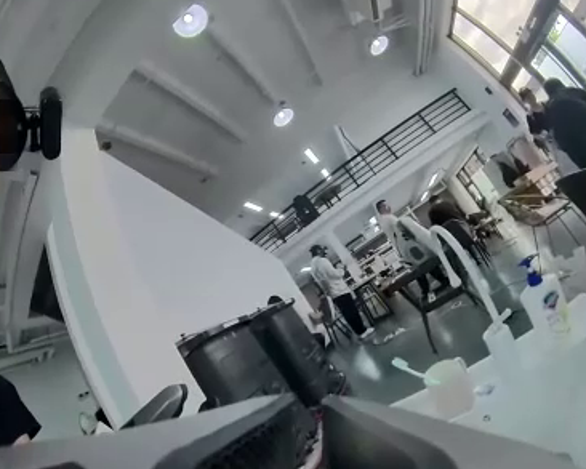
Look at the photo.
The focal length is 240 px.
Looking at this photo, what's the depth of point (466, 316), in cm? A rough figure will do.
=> 168 centimeters.
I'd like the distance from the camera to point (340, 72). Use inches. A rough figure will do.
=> 236 inches.
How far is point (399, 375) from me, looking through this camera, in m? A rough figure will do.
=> 1.52 meters.
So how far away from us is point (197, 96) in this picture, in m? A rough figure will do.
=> 4.98 meters.
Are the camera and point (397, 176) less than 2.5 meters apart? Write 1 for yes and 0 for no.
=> 0
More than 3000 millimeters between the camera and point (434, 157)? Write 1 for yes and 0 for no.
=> 1
